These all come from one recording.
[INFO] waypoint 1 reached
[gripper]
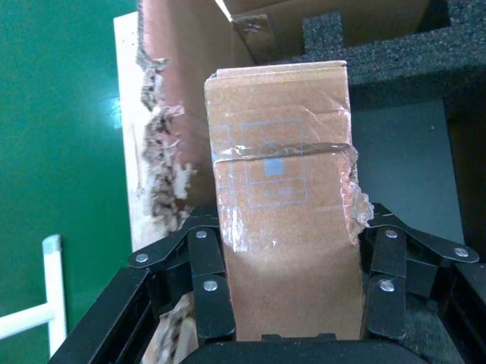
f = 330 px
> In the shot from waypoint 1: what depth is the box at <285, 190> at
It's roughly 5.2 inches from the lens.
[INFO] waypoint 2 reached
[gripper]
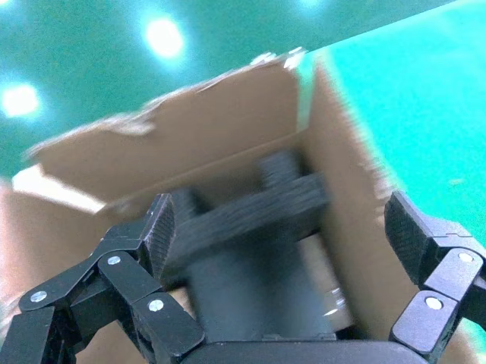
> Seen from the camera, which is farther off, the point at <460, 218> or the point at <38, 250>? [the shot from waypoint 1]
The point at <38, 250> is further.
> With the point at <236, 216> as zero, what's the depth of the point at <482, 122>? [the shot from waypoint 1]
Around 9.7 inches deeper.
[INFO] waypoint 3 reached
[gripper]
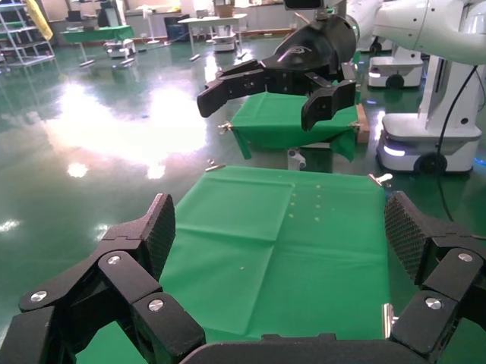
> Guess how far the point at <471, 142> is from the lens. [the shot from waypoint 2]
Around 16.0 inches.
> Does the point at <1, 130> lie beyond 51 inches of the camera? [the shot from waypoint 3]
Yes.
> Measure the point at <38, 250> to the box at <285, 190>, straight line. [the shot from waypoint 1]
approx 19.0 inches
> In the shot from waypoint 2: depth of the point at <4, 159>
I'd say 18.8 inches.
